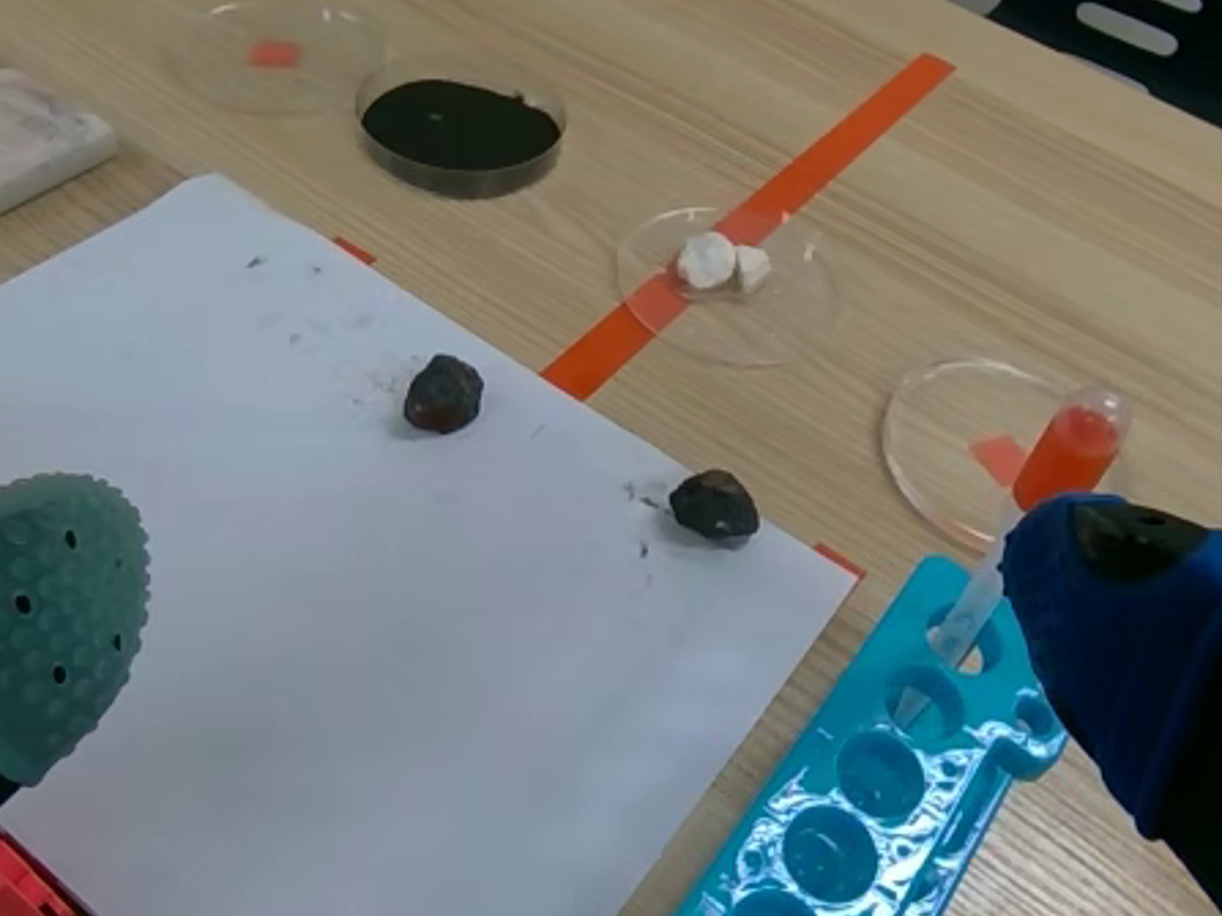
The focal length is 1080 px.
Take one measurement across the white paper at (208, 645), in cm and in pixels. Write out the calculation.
Actual span ≈ 21.0 cm
Edges: (50, 865), (444, 321)
Apparent span = √((444 − 50)² + (865 − 321)²) = 672 px
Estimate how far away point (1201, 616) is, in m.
0.086
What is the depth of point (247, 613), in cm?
30.7
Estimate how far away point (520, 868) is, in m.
0.276
